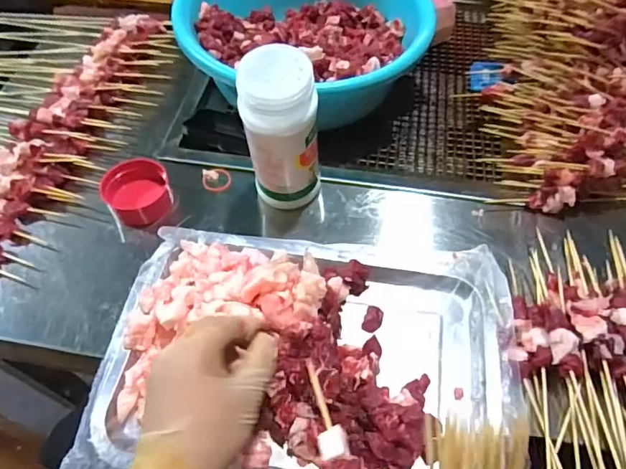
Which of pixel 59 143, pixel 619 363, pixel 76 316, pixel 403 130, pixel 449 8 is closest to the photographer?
pixel 619 363

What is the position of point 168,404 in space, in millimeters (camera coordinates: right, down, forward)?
(-83, 97, 270)

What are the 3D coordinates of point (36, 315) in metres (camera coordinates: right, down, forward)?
(-0.246, 0.073, 0.419)

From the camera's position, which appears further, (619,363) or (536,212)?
(536,212)

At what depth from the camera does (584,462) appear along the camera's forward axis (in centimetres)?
34.6

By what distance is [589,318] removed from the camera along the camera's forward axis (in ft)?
1.203

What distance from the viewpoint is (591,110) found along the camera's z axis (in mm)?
446

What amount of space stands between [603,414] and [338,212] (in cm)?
28.2

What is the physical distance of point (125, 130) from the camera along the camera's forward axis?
1.830 ft

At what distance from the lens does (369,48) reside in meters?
0.579

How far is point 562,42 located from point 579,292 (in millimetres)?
279

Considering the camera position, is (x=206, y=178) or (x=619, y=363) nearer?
(x=619, y=363)

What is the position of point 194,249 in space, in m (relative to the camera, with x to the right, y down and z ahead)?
(-0.110, 0.014, 0.438)

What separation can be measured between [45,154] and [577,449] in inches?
21.92

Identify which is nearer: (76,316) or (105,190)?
(76,316)

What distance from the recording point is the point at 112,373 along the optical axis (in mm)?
373

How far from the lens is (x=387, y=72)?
488mm

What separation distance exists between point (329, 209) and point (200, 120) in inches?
7.93

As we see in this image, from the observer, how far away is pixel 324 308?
1.322 ft

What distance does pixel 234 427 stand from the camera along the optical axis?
0.270 metres

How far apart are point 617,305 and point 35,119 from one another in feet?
1.939

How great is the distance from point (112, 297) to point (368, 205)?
26.5 centimetres

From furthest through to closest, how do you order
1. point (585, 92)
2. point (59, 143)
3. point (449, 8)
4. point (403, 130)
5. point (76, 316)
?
1. point (403, 130)
2. point (449, 8)
3. point (59, 143)
4. point (585, 92)
5. point (76, 316)
